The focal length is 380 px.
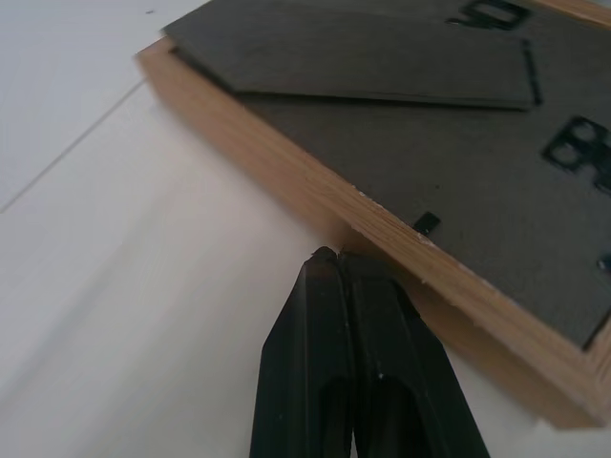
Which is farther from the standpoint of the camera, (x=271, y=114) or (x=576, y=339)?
(x=271, y=114)

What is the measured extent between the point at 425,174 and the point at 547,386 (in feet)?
0.179

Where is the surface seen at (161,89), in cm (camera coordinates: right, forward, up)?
(-5.3, 13.9, 5.2)

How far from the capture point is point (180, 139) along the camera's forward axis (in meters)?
0.149

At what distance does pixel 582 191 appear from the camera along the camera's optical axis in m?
0.095

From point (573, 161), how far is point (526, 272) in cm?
4.2

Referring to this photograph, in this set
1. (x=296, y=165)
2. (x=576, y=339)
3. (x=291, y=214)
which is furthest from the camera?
(x=291, y=214)

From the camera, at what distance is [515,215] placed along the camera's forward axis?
91 millimetres

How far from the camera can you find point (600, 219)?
0.295ft

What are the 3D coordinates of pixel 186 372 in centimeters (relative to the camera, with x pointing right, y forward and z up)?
(-3.3, 10.5, -4.0)

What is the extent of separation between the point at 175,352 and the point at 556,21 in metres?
0.175

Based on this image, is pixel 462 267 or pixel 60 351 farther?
pixel 60 351

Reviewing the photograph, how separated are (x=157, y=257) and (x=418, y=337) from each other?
91 millimetres

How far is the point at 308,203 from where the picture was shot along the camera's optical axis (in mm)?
102

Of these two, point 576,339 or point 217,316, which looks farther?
point 217,316

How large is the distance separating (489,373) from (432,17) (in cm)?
12.3

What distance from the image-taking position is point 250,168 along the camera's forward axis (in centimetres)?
12.4

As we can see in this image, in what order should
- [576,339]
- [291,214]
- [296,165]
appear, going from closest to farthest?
1. [576,339]
2. [296,165]
3. [291,214]

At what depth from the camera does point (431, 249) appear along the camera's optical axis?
0.083 metres

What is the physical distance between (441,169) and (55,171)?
0.146 metres

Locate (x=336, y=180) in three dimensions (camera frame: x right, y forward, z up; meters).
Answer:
(0.008, 0.096, 0.013)

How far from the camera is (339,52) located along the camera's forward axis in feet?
0.390

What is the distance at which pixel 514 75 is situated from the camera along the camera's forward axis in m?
0.118
